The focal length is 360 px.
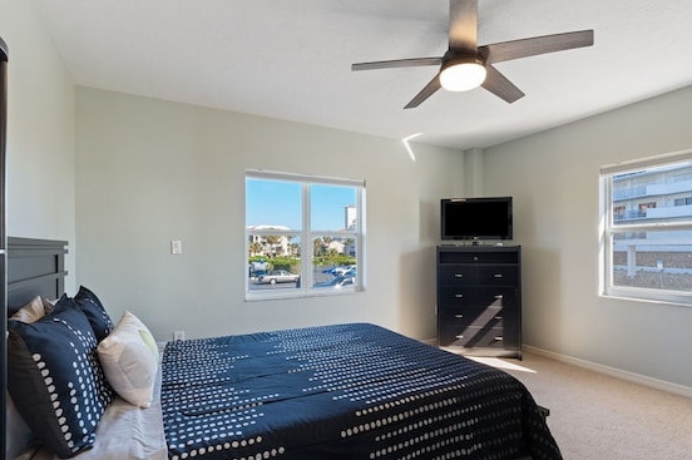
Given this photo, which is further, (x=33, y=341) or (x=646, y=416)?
(x=646, y=416)

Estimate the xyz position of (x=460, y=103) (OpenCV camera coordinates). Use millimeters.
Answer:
(1054, -1154, 3246)

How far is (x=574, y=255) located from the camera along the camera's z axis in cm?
370

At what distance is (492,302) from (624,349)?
1.25 metres

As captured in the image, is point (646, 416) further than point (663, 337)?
No

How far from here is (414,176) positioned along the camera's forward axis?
177 inches

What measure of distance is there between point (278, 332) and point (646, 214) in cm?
348

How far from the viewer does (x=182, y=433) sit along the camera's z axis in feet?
4.07

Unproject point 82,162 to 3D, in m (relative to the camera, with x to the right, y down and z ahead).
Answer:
(-2.15, -0.55, 2.99)

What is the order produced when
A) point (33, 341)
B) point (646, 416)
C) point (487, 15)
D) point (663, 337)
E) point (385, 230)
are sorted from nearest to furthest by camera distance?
point (33, 341), point (487, 15), point (646, 416), point (663, 337), point (385, 230)

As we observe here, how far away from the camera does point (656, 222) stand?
124 inches

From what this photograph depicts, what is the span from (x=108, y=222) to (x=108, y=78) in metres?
1.14

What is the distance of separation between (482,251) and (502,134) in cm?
141

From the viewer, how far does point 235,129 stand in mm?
3527

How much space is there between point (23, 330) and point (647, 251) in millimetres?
4356

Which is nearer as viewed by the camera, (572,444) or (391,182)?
(572,444)

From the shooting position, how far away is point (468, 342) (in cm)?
400

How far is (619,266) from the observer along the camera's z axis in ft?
11.2

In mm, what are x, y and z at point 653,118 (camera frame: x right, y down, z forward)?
(2736, -988, 3091)

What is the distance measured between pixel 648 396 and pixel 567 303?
1103 mm

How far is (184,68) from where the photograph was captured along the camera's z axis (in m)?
2.69

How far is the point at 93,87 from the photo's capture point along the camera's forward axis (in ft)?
9.91

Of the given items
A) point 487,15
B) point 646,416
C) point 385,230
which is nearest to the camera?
point 487,15
